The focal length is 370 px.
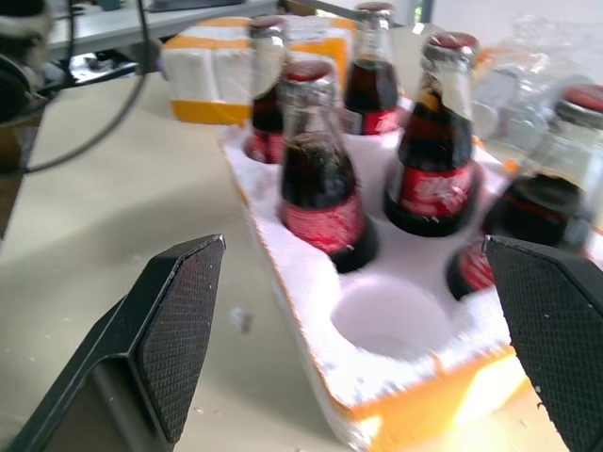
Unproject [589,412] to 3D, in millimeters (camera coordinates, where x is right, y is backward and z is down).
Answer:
(50, -63, 32)

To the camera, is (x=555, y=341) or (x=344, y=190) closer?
(x=555, y=341)

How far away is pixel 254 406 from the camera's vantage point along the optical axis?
24.3cm

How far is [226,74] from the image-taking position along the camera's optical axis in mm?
482

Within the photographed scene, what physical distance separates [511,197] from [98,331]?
7.06 inches

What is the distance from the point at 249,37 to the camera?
25.2cm

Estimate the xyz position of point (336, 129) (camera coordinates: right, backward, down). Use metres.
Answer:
(0.022, -0.201, -0.052)

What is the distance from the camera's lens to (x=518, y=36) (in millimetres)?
525

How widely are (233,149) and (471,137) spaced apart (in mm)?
180

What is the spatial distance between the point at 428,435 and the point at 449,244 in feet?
0.38

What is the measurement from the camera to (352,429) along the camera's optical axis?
177 millimetres

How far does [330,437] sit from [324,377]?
0.315 feet

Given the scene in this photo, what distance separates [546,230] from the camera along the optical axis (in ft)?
0.56

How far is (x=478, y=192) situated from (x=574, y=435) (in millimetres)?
206

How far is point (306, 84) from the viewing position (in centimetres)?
18.4

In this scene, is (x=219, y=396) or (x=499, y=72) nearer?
(x=219, y=396)

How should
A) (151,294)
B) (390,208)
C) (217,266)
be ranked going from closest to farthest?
(151,294)
(217,266)
(390,208)

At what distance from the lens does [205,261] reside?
8.4cm

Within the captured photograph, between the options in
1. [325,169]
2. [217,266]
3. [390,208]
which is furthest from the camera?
[390,208]

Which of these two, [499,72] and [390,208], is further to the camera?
[499,72]

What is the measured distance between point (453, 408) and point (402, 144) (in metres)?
0.16

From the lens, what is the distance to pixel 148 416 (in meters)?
0.06

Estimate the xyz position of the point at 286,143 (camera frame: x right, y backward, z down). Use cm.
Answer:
(-0.6, -21.2, -4.7)
